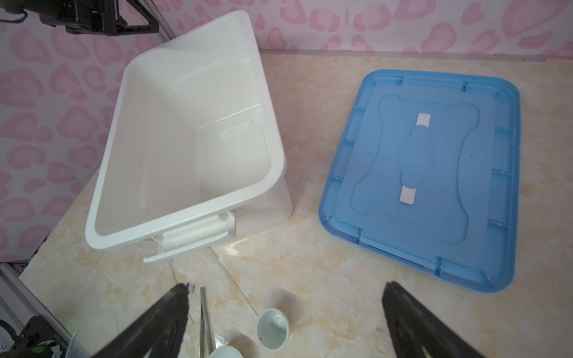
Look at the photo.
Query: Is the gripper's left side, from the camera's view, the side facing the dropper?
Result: yes
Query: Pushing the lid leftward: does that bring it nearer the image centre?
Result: yes
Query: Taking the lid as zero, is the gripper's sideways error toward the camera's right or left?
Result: left
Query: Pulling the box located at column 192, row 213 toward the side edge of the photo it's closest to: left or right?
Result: left
